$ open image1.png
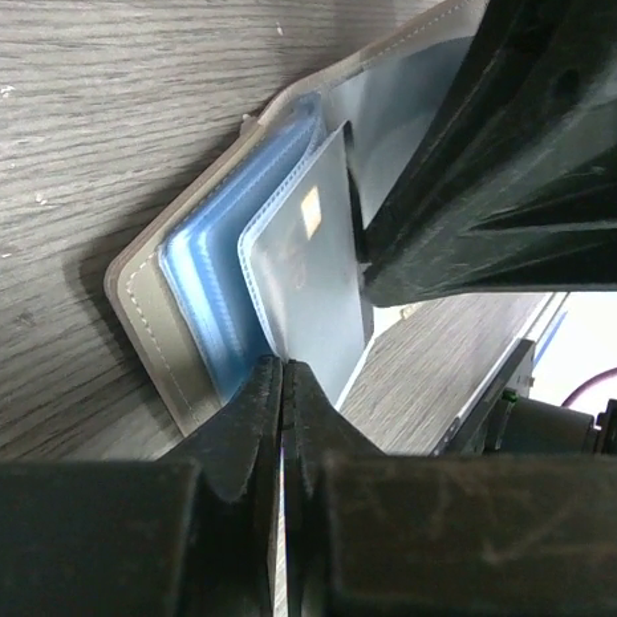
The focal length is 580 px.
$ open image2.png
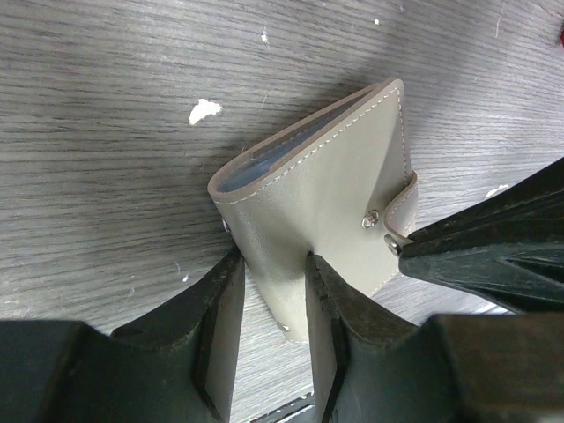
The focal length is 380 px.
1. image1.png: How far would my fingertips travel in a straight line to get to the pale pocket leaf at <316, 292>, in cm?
2.3
